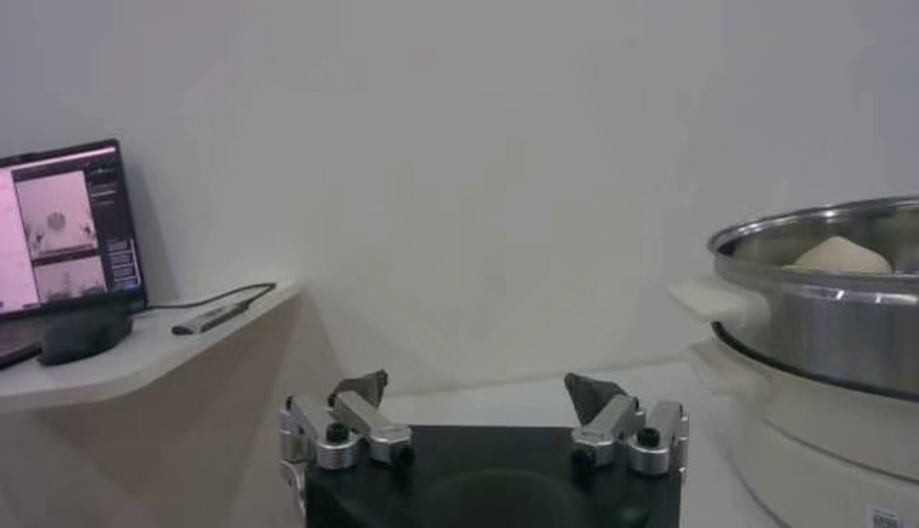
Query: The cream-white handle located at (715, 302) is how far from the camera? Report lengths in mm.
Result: Approximately 357 mm
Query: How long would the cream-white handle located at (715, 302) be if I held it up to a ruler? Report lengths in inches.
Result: Approximately 3.1 in
